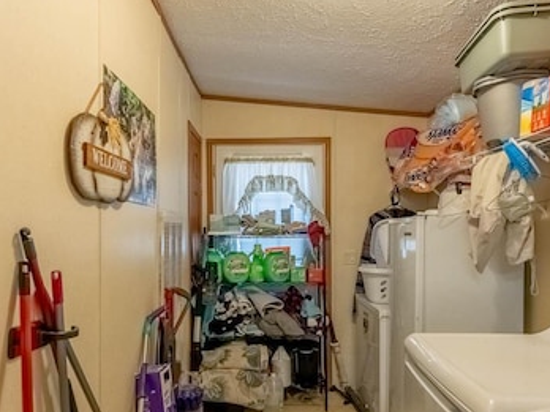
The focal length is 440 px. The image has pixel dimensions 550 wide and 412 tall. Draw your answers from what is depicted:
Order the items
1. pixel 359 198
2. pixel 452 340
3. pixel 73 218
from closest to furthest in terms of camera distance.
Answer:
pixel 73 218 < pixel 452 340 < pixel 359 198

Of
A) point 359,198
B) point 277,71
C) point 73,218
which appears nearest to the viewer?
point 73,218

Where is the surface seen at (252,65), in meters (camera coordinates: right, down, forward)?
(-0.15, -0.89, 2.86)

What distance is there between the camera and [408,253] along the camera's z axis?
244cm

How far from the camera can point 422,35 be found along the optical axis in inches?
90.6

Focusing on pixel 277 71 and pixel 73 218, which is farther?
pixel 277 71

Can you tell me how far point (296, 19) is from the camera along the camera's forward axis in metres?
2.16

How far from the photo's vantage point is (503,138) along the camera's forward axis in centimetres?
189

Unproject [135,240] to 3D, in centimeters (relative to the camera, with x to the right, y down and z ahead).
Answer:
(-58, 15, 179)

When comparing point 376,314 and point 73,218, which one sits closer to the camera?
point 73,218

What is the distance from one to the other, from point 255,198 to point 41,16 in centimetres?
272

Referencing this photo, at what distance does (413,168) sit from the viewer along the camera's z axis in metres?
3.11

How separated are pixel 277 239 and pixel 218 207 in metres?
0.57

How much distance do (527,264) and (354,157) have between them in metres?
1.74

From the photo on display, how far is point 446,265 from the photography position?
2.28 m

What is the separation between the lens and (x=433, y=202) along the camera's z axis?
364 centimetres

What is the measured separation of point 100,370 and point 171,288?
39.6 inches

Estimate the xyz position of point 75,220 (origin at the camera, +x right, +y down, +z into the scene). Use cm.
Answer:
(-57, 4, 124)

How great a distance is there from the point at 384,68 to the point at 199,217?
1775mm

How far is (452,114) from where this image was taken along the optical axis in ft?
9.13

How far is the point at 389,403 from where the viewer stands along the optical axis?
8.79 ft

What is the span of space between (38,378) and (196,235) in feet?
7.75
